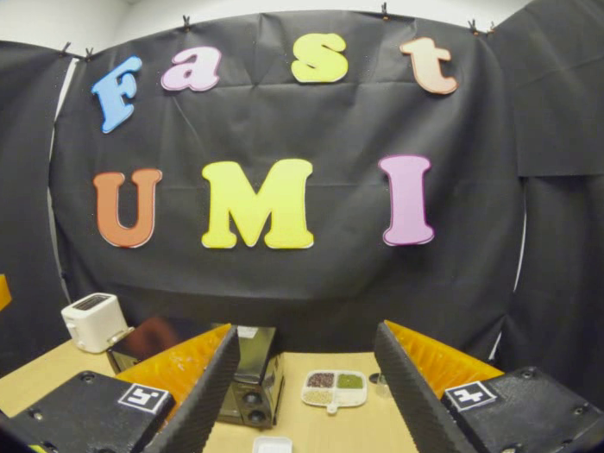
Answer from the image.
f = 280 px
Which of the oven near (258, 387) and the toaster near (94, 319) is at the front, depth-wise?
The oven.
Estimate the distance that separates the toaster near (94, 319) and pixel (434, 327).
1.074 metres.
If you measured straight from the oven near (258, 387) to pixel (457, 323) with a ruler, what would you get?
0.703 metres.
